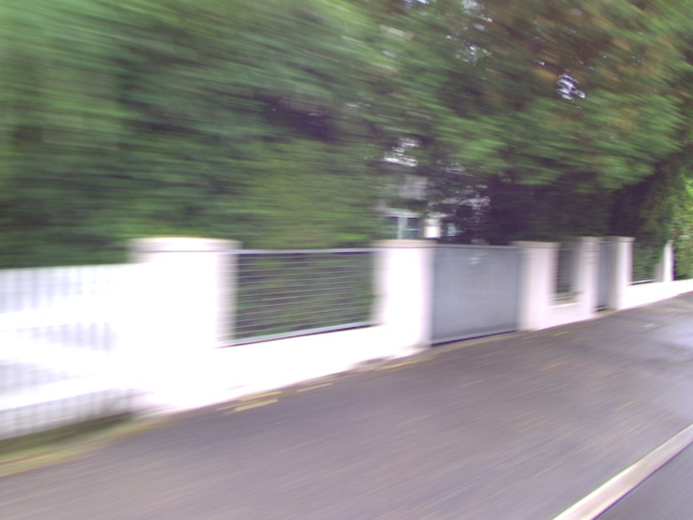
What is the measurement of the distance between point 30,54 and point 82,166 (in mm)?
1010

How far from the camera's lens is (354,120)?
6.01 metres

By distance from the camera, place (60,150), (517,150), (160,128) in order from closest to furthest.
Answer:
(60,150) → (160,128) → (517,150)

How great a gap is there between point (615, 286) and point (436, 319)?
5.17 m

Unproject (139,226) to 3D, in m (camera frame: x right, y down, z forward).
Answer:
(-1.55, -0.24, 4.35)

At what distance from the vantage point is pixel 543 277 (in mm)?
8280

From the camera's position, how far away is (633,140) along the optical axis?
5.75 meters

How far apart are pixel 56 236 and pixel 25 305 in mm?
1380

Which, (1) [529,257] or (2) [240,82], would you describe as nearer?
(2) [240,82]

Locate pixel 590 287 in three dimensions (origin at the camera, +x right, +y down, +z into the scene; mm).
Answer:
(3778, 399, 9434)

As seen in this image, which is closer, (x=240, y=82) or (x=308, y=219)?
(x=240, y=82)

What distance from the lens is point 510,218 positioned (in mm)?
9036

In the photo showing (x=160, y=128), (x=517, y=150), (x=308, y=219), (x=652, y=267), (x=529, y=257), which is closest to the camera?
(x=160, y=128)

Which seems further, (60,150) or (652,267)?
(652,267)

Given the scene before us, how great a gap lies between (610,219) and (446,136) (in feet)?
21.0

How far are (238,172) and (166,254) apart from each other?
1.01 metres

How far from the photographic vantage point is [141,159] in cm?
421

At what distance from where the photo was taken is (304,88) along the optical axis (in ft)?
15.5

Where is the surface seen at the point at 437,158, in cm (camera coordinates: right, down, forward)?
(94, -102, 620)

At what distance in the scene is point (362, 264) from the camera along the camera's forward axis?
592 cm

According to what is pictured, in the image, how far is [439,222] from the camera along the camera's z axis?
9645 millimetres

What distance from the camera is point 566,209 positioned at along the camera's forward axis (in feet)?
28.9

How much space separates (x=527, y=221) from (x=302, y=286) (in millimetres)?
4915
